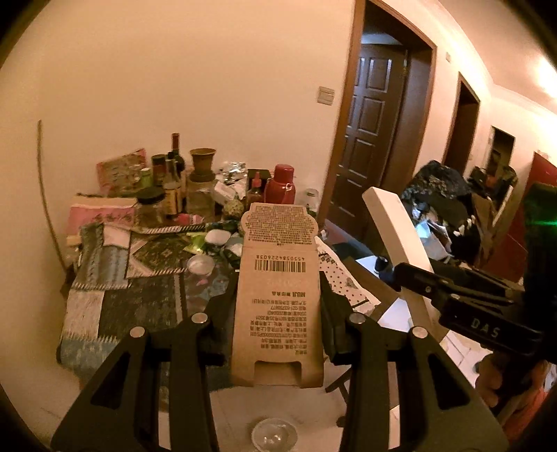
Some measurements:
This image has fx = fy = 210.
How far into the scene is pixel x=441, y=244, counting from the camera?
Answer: 102 cm
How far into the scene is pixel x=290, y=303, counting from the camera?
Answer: 9 cm
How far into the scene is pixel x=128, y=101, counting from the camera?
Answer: 52 cm
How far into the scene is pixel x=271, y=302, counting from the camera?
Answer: 9 cm
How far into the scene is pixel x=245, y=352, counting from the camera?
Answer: 8 cm
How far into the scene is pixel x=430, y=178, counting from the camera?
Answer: 125 cm
